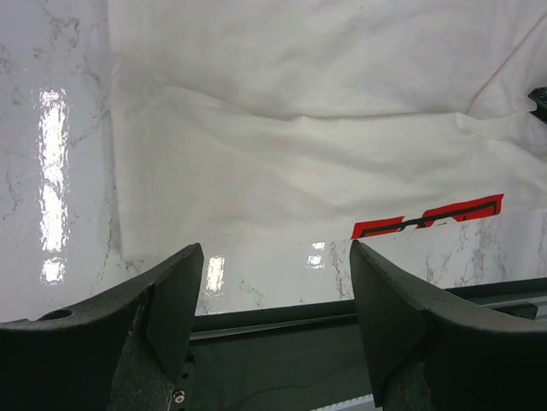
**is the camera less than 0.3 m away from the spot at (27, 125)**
Yes

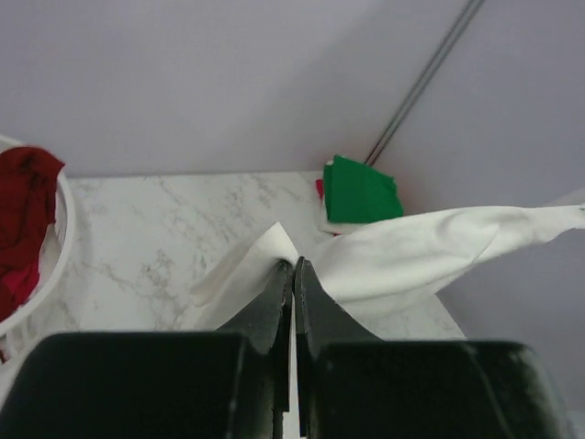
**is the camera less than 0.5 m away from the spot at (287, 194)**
No

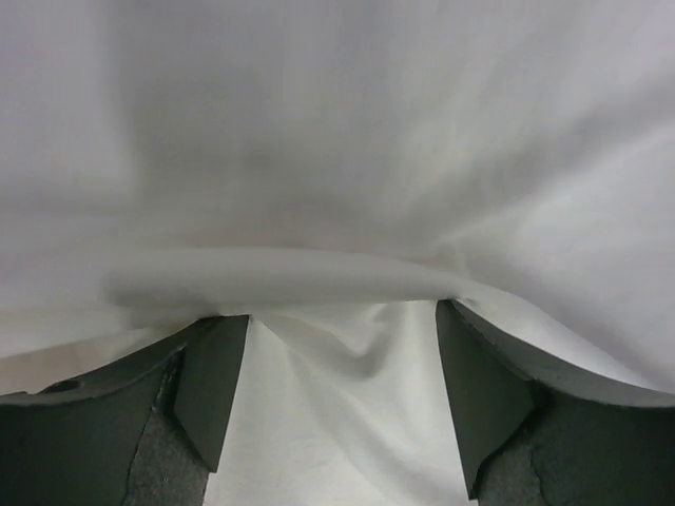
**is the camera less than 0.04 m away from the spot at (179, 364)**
No

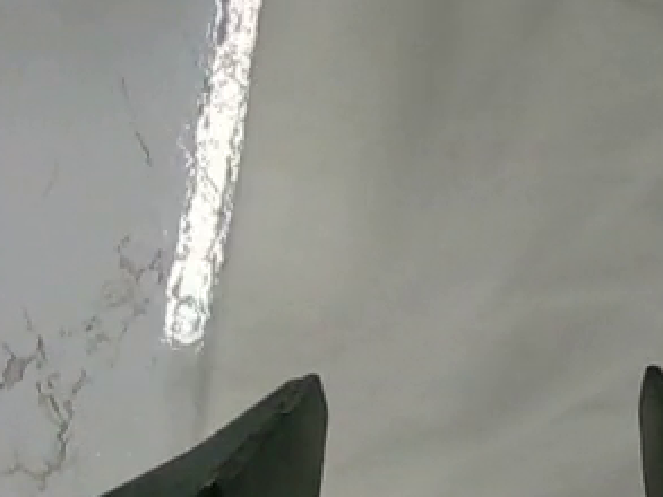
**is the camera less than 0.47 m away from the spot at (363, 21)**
Yes

